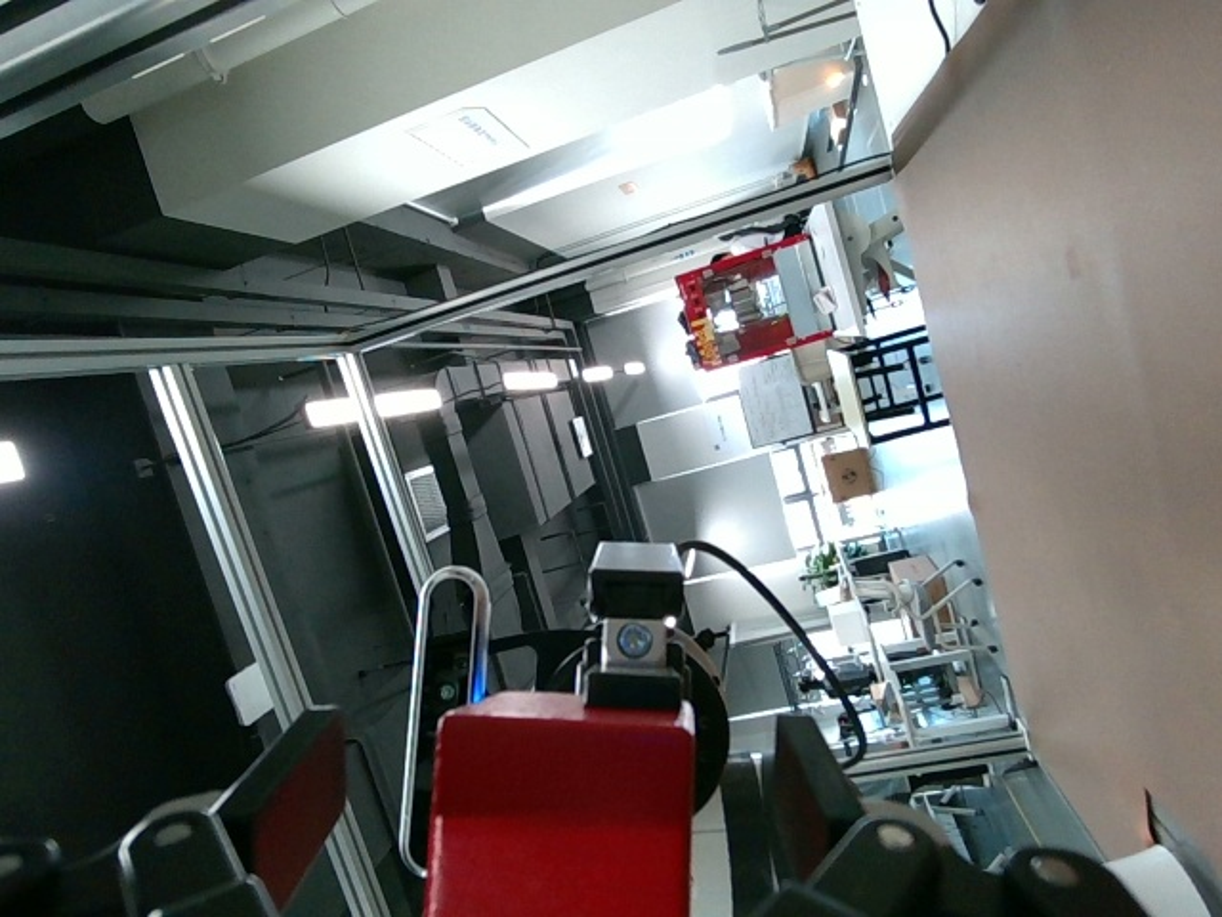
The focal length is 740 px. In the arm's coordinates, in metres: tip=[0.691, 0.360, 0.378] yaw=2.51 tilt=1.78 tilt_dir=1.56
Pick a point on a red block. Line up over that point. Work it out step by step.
Red block: at (562, 812)
Going straight down, the gripper lands at: (567, 730)
Offset right in the image ≈ 0.016 m
Offset up in the image ≈ 0.012 m (measured in the arm's xy plane; from this camera angle, the point appears below the landing spot)
Image right, in the arm's axes = (cos(yaw), sin(yaw)) = (cos(2.51), sin(2.51)) = (-0.807, 0.590)
Image up, in the arm's axes = (-sin(yaw), cos(yaw)) = (-0.590, -0.807)
Move = offset right · image right + offset up · image up = 0.016 · (-0.807, 0.590) + 0.012 · (-0.590, -0.807) = (-0.020, 0.000) m
Target = tip + move = (0.691, 0.360) + (-0.020, 0.000) = (0.671, 0.360) m
Distance to move = √((-0.020)² + 0.000²) = 0.02000 m
Lined up to begin with (within 0.02 m)? 0.02000 ≥ 0.02, so no
